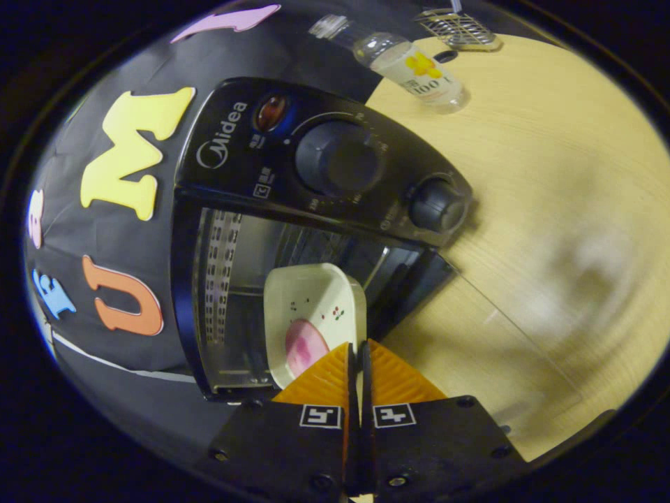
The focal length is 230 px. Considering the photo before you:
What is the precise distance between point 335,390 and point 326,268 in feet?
0.319

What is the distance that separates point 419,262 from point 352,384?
117 mm

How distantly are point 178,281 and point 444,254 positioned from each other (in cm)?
20.1

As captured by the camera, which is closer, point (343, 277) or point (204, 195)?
point (204, 195)

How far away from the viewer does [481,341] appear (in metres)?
0.142

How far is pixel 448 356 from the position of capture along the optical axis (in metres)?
0.165

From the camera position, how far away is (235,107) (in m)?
0.057

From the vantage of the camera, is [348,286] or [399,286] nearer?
[348,286]

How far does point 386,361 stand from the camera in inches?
4.13

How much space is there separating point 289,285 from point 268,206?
0.125 m

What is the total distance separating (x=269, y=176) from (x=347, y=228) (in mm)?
50

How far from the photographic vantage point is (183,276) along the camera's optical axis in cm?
9.3

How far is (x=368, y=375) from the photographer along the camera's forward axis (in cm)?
9.2

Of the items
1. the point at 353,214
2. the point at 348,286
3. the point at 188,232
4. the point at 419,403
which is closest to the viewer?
the point at 419,403

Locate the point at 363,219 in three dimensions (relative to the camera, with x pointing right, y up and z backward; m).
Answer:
(0.015, 0.019, -0.112)

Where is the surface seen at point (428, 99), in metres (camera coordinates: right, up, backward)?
(0.098, 0.193, -0.175)

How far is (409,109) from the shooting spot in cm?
25.2

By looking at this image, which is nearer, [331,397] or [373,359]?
[331,397]

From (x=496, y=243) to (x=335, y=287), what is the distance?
5.17 inches

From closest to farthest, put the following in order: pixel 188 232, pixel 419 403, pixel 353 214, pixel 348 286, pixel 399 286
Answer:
pixel 419 403 → pixel 188 232 → pixel 353 214 → pixel 348 286 → pixel 399 286

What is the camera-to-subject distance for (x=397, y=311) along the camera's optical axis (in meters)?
0.192

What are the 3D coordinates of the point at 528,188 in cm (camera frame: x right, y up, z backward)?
(14.5, 5.7, -11.4)

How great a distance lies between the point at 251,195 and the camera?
0.268 ft
